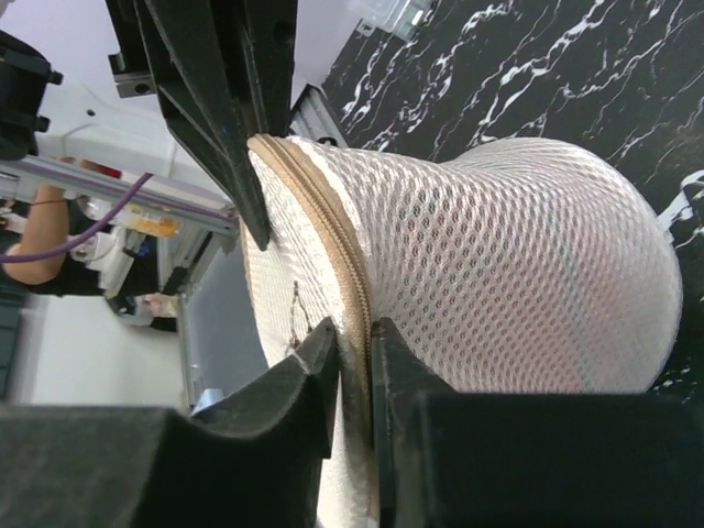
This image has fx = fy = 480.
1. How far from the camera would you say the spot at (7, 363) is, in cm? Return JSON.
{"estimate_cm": 251.1}
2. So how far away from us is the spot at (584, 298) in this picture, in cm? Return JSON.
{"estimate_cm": 17.9}
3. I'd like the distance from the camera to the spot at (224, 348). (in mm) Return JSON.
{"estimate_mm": 830}
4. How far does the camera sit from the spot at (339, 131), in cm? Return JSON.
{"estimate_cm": 69.6}
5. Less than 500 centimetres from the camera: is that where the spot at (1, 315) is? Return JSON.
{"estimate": true}
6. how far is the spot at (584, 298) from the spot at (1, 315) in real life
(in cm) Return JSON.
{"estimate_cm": 308.4}
